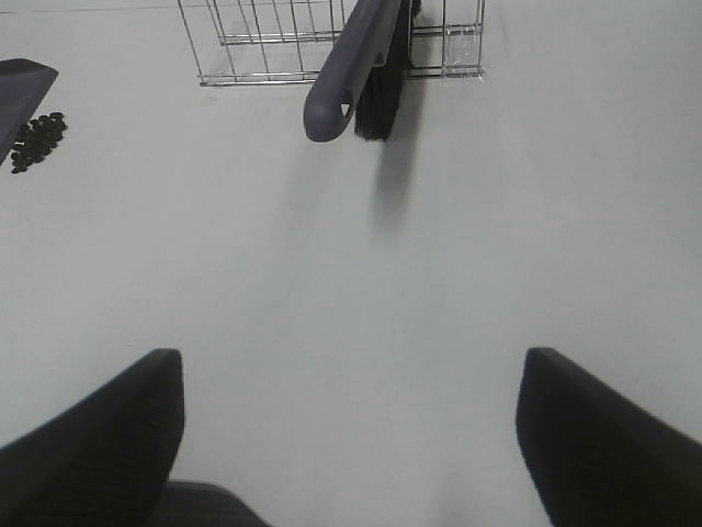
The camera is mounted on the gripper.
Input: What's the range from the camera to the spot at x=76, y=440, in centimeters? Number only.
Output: 7.9
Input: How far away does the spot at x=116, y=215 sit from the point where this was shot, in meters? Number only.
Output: 0.475
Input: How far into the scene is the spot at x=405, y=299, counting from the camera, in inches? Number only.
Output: 15.7
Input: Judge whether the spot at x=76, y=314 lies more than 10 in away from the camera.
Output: Yes
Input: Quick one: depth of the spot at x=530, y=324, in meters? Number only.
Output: 0.378
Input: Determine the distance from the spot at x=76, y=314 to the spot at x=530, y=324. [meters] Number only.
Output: 0.330
